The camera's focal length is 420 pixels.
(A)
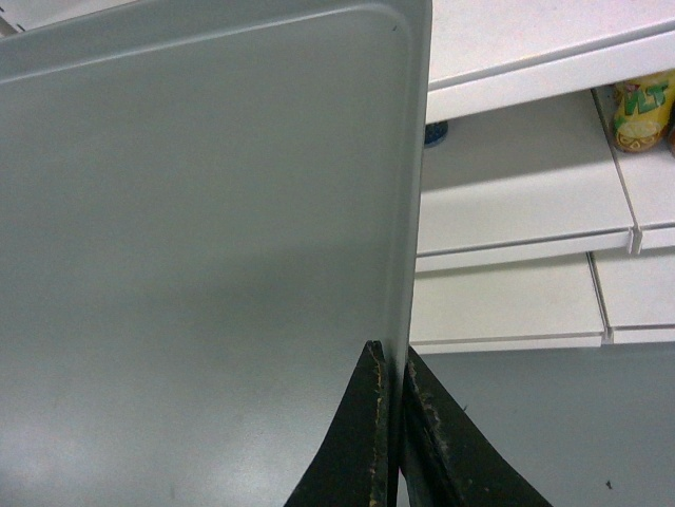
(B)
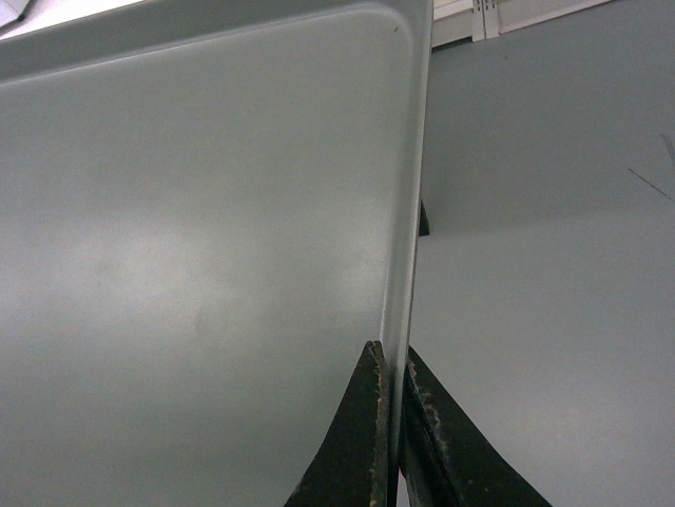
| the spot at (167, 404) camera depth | 119 mm |
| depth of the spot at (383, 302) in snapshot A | 109 mm |
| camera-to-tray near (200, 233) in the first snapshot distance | 136 mm |
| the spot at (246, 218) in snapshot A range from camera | 134 mm |
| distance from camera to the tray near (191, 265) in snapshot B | 132 mm |
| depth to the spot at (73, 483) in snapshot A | 114 mm |
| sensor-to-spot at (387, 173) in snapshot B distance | 122 mm |
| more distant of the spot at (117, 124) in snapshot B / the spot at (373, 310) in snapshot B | the spot at (117, 124) in snapshot B |
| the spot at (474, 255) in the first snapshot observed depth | 605 mm |
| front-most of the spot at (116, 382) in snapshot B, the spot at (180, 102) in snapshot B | the spot at (116, 382) in snapshot B |
